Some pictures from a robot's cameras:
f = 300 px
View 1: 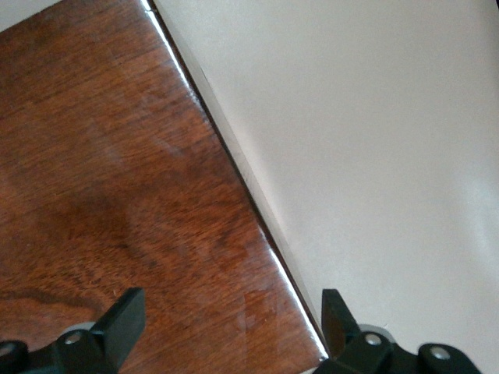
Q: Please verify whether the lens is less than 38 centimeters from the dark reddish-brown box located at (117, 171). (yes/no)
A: yes
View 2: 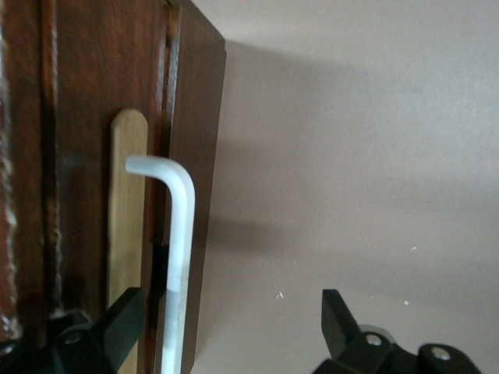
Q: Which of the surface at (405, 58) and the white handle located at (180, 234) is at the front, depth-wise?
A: white handle located at (180, 234)
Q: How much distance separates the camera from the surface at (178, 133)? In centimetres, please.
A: 18.5
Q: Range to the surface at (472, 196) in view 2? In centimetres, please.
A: 26.0
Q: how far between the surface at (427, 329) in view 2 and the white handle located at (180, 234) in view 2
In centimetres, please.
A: 27.6
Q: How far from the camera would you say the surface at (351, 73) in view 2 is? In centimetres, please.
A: 25.8
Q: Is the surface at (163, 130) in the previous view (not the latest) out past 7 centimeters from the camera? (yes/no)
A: yes
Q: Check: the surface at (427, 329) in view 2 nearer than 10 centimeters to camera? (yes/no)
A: no
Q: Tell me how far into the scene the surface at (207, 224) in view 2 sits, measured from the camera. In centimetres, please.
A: 30.5
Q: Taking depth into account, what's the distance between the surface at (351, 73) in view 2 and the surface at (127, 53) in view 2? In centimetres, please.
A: 19.2
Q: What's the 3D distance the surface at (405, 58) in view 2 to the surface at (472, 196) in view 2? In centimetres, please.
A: 13.2
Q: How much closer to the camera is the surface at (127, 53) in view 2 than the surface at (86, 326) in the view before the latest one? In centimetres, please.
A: 4.6
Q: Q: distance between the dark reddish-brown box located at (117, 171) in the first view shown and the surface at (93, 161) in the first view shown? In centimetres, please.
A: 1.4
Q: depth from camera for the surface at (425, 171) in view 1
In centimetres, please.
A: 38.7
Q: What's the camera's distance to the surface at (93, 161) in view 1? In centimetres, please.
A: 17.0
